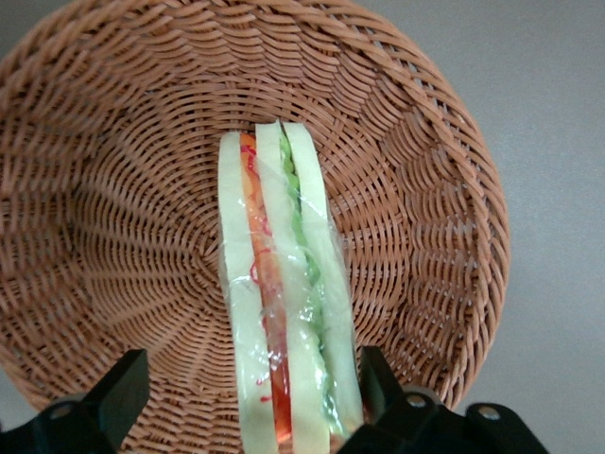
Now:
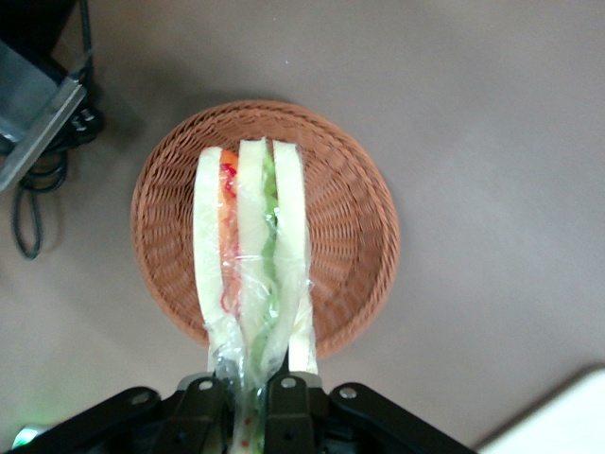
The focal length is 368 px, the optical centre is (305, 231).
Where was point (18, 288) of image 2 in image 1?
out of view
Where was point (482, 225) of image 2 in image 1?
out of view
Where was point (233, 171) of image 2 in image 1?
moved
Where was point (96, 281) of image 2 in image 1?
out of view
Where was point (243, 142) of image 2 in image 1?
moved
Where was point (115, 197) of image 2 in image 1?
out of view
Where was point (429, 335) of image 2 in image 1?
[548, 387]
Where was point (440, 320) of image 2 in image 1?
[566, 359]
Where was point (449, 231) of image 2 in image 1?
[570, 200]
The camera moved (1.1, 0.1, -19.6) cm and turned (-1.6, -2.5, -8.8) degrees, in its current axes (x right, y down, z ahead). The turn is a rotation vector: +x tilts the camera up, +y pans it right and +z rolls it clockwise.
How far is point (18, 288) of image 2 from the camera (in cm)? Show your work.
Same point in image 1: out of view, so can't triangulate
Depth ≈ 51.7 cm
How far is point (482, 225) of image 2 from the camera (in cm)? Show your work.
Same point in image 1: out of view, so can't triangulate
Depth ≈ 40.5 cm
